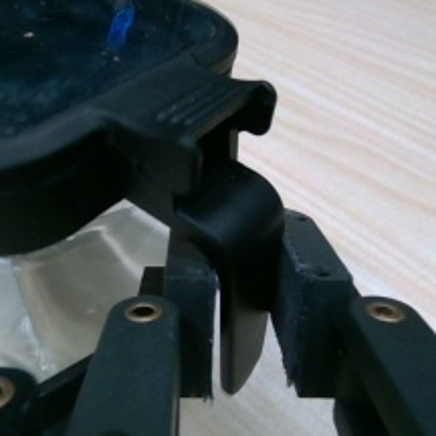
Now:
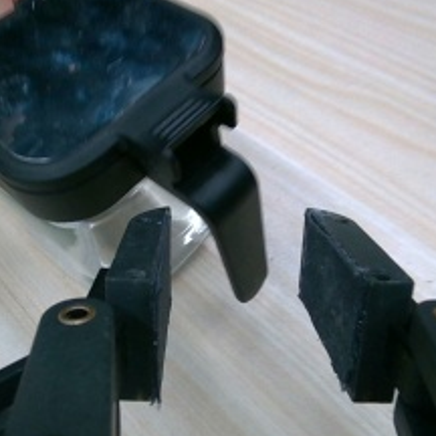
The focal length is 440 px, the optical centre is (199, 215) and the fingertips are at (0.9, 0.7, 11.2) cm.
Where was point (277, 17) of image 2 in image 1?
[247, 53]
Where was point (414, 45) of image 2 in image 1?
[392, 91]
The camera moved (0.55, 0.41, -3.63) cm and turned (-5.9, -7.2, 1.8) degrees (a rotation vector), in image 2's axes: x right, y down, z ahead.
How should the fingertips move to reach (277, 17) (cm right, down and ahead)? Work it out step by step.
In image 1: (247, 53)
Lens distortion: small
With the camera's turn undone = (247, 53) rotated by (5.9, 7.2, -1.8) degrees = (301, -7)
Parallax in x = 301 - 277 = 24 px
Pixels from centre = 301 - 199 = 102 px
Depth = (focal length · move right - pixels from centre · move ahead) / parallax = (440 · 0.55 - 102 · (-3.63)) / 24 = (242 - (-370.26)) / 24 = 612.26 / 24 = 25.5 cm
Right of the camera = (x - centre x) · depth / focal length = (277 - 199) · 25.5 / 440 = 4.5 cm
Down from the camera = (y - centre y) · depth / focal length = (17 - 215) · 25.5 / 440 = -11.5 cm
Offset = (right, down, depth) - fingertips = (4.5, -11.5, 25.5) - (0.9, 0.7, 11.2) = (3.6, -12.2, 14.3) cm
Is that point where the fingertips would close? no
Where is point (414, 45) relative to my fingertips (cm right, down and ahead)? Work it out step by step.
In image 1: (392, 91)
Lens distortion: small
With the camera's turn undone = (392, 91) rotated by (5.9, 7.2, -1.8) degrees = (466, 22)
Parallax in x = 466 - 414 = 52 px
Pixels from centre = 466 - 199 = 267 px
Depth = (focal length · move right - pixels from centre · move ahead) / parallax = (440 · 0.55 - 267 · (-3.63)) / 52 = (242 - (-969.21)) / 52 = 1211.21 / 52 = 23.3 cm
Right of the camera ≈ 11.5 cm
Down from the camera ≈ -9.1 cm
Offset = (right, down, depth) - fingertips = (11.5, -9.1, 23.3) - (0.9, 0.7, 11.2) = (10.6, -9.8, 12.1) cm
Is that point where the fingertips would close? no
